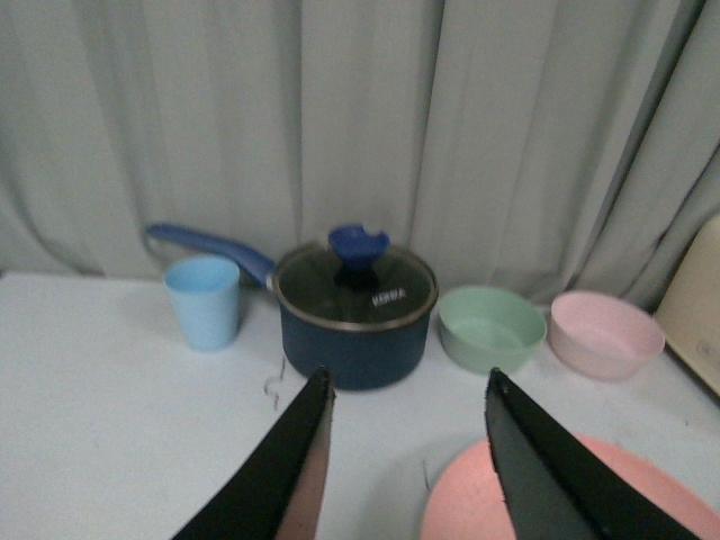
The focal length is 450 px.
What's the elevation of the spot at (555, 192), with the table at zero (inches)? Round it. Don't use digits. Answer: Seven inches.
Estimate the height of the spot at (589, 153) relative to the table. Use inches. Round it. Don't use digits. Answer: Nine inches.
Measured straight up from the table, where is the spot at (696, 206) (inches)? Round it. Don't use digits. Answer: Seven inches.
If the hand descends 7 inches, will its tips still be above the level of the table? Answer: Yes.
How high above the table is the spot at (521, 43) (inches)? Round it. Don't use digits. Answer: Twelve inches.
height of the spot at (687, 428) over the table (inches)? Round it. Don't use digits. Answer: Zero inches.
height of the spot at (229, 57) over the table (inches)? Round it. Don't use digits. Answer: Eleven inches.
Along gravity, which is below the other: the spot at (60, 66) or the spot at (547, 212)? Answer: The spot at (547, 212).
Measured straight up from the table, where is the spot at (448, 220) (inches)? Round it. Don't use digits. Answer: Five inches.
